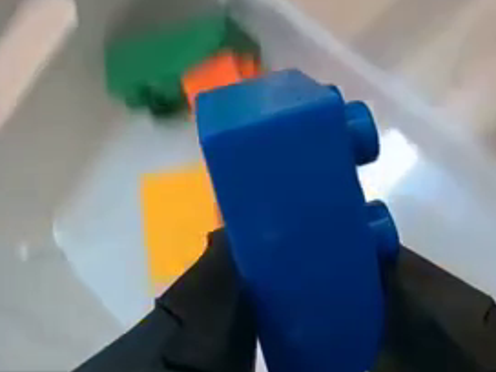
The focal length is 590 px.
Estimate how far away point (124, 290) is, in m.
0.232
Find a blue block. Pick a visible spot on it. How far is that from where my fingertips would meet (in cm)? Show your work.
Where the fingertips would meet: at (302, 260), depth ≈ 11.0 cm
Blue block: at (289, 139), depth ≈ 7.6 cm
Forward = object depth - fingertip depth = 7.6 - 11.0 = -3.4 cm
Right of the fingertips ≈ -0.5 cm
Down from the fingertips ≈ -2.1 cm
Distance = √(forward² + right² + down²) = √((-3.4)² + (-0.5)² + (-2.1)²) = 4.0 cm
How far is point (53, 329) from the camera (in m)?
0.220
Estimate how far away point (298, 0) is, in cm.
22.7
